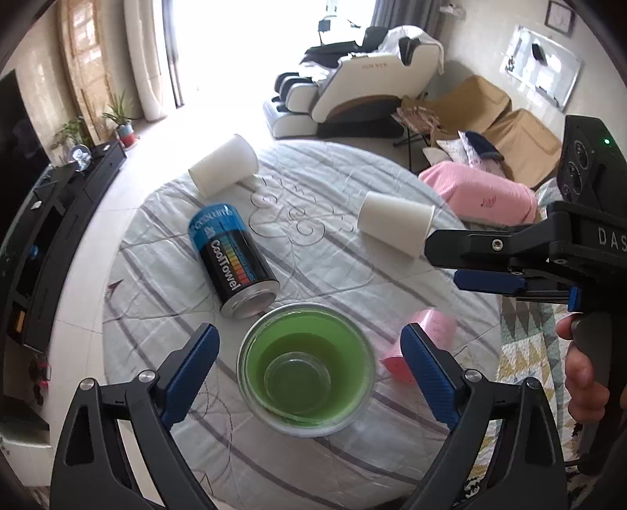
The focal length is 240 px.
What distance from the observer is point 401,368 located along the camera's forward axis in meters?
0.202

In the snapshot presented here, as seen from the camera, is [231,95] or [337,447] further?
[231,95]

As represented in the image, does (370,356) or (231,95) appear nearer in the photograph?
(370,356)

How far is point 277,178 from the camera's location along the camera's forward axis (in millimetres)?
361

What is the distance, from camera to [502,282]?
13.8 centimetres

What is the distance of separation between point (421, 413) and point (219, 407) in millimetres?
209

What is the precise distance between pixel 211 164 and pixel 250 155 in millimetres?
55

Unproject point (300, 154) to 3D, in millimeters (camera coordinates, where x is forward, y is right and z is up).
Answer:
(397, -13, 181)

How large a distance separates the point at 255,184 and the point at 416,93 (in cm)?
192.0

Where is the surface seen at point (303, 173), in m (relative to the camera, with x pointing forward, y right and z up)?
(0.368, -0.007, 0.135)

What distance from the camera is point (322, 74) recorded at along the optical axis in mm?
1380

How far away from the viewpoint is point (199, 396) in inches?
7.63

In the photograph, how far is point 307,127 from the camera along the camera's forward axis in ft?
5.274

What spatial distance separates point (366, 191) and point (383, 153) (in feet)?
5.133

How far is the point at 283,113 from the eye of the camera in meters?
1.507

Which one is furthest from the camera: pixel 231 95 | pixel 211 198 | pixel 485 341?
pixel 231 95

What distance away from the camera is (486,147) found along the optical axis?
3.147 feet

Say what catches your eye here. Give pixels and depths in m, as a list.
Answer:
- pink cup (439, 328): 0.199 m
- can (232, 259): 0.211 m
